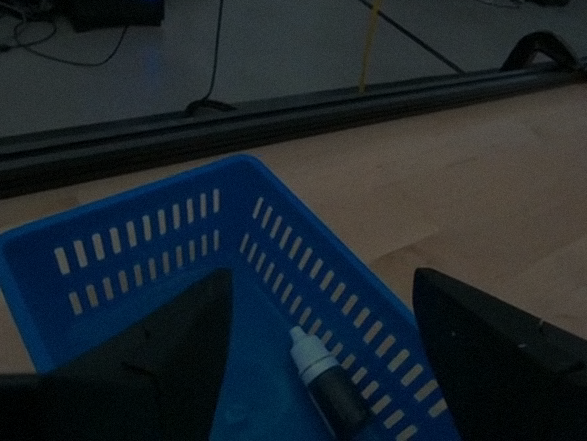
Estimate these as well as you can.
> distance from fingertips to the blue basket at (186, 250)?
0.113 m
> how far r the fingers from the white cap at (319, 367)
0.084 m
